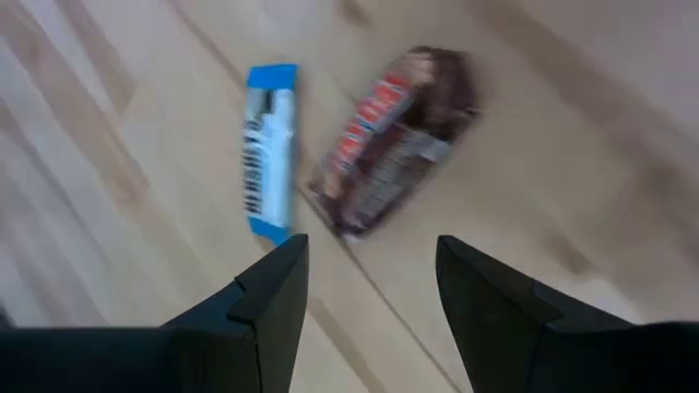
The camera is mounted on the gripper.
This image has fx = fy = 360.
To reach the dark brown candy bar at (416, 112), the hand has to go right.
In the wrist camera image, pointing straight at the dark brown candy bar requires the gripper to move up.
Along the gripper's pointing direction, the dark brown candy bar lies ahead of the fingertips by 5 cm.
